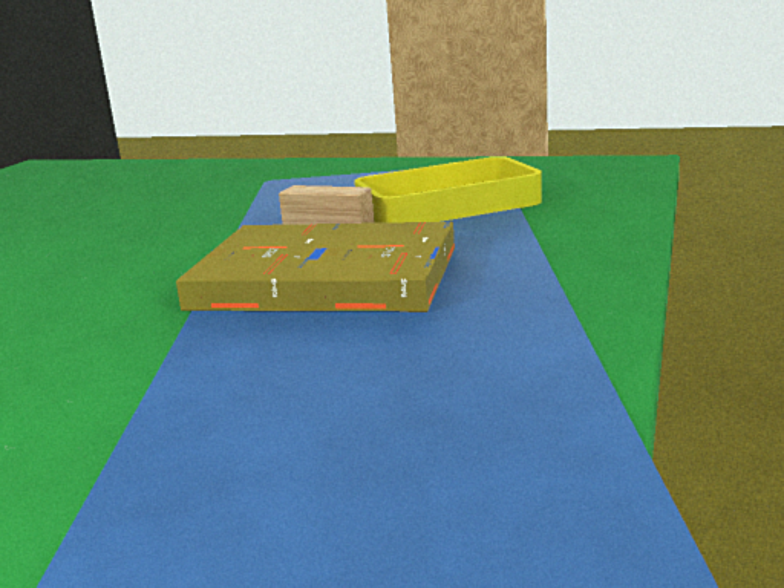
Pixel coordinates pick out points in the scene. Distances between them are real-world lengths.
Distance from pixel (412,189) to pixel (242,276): 10 in
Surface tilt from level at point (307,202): 89 degrees
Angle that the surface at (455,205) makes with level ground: 90 degrees
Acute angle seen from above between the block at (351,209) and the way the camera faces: 65 degrees
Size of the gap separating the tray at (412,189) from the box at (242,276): 2 in
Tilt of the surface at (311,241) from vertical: 90 degrees
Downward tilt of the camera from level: 21 degrees
